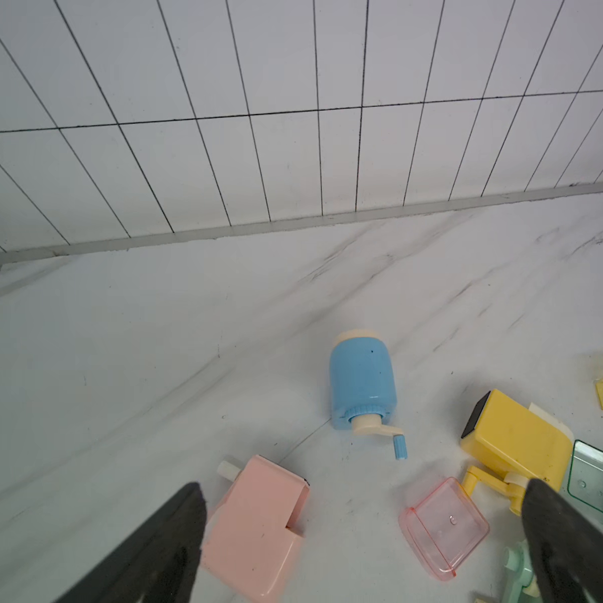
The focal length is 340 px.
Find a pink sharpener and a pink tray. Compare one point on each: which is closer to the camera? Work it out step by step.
Pink sharpener: at (255, 526), depth ≈ 24.5 cm
Pink tray: at (442, 526), depth ≈ 27.3 cm
Depths: 24.5 < 27.3
Closer to the camera: pink sharpener
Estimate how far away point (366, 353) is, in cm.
28.7
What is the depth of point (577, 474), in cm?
32.7
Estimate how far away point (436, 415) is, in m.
0.347
